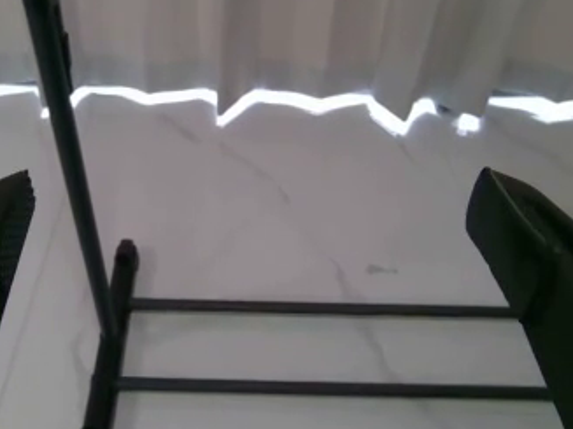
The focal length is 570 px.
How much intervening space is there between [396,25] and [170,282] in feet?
2.469

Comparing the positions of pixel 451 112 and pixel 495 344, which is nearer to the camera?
pixel 495 344

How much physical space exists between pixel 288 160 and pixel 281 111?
0.638ft

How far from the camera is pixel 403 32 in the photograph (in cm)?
126.8

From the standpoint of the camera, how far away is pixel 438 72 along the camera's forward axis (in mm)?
1354

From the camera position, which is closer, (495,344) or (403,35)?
(495,344)

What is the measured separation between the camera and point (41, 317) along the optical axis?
87.9 centimetres

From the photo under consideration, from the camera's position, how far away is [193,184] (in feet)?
3.771

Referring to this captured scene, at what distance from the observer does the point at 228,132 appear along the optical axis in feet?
4.240

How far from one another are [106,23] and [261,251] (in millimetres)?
668

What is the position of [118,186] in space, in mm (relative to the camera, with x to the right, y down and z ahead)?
(-344, -58, 1122)

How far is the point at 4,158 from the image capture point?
1140mm

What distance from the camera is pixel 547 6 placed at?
1300 millimetres

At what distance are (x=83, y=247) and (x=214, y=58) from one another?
75.4cm

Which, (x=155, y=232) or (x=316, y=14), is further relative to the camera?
(x=316, y=14)

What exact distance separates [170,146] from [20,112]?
39.1 centimetres

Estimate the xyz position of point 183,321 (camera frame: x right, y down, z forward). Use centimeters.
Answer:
(-16.8, 17.2, 90.4)

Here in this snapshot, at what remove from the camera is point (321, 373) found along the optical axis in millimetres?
869

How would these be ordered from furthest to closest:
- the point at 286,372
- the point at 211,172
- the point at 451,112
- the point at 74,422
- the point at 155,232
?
the point at 451,112, the point at 211,172, the point at 155,232, the point at 286,372, the point at 74,422

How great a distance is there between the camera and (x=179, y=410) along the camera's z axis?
0.797m

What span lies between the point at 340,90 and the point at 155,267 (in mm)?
685

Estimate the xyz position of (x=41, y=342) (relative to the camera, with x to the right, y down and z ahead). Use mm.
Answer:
(-385, 202, 847)

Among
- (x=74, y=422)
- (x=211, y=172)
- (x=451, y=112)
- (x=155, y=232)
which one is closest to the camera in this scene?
(x=74, y=422)
